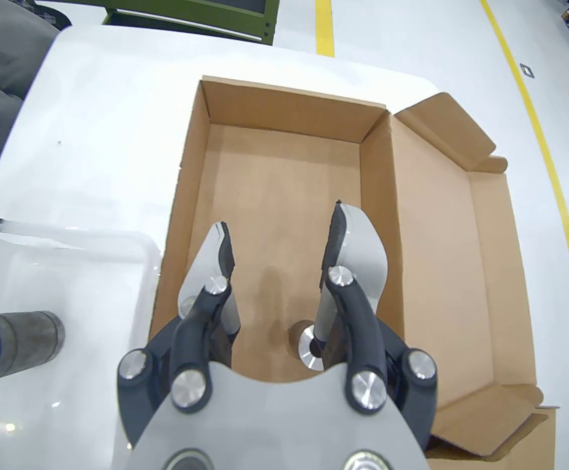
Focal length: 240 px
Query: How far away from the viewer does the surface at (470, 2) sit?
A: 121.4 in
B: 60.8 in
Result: B: 60.8 in
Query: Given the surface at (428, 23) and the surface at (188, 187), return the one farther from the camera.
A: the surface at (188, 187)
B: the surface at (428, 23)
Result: B: the surface at (428, 23)
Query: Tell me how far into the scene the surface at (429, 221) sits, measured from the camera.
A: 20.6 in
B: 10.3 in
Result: B: 10.3 in
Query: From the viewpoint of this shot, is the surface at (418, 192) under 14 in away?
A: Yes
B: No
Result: A: Yes
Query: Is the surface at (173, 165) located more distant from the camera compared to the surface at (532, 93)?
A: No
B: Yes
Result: A: No
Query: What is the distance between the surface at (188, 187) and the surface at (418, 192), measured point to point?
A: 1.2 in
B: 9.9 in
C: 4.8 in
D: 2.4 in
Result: B: 9.9 in
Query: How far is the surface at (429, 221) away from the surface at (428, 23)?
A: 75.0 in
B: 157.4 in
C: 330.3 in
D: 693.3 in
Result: A: 75.0 in
